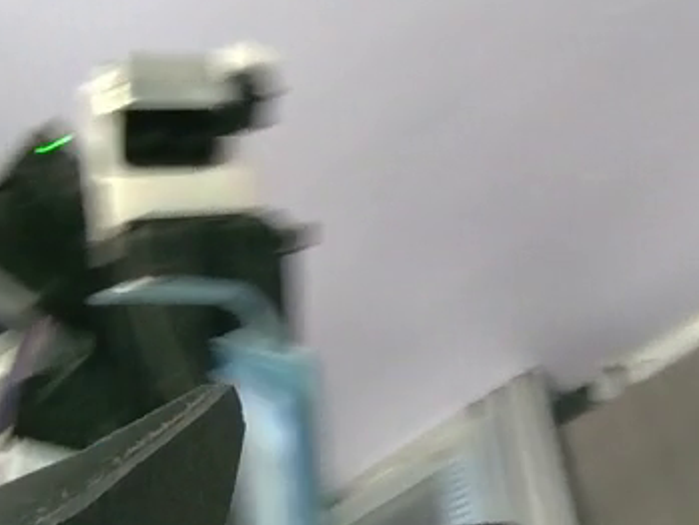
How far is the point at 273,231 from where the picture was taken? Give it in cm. around 33.8 cm
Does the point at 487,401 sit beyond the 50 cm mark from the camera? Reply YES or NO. YES
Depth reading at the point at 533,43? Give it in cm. around 68.8 cm
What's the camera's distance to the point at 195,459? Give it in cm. around 12.8 cm
